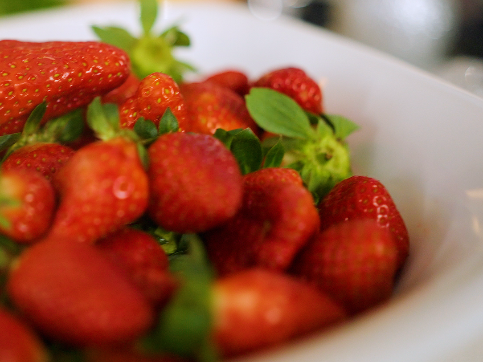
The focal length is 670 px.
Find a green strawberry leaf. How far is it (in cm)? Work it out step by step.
Pixel: (278, 114)
Endpoints: (247, 94), (315, 136)
Size in the image = sqrt((315 - 247)^2 + (136 - 94)^2) = 80 px
True size ≈ 2.4 cm
Distance from the camera = focal length * true size / size in the image = 670 * 2.4 / 80 = 20.1 cm
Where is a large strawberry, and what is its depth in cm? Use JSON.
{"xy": [22, 85], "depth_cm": 18.0}
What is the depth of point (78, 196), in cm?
14.6
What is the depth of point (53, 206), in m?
0.149
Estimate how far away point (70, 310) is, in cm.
13.0
